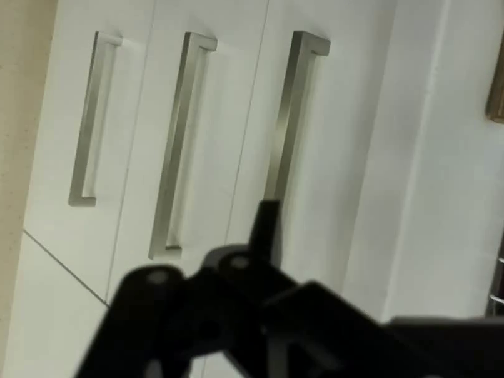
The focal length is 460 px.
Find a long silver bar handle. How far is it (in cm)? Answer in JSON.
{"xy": [198, 42], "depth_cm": 48.1}
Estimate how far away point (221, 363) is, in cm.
45.9
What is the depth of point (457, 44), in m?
0.31
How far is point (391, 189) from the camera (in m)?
0.30
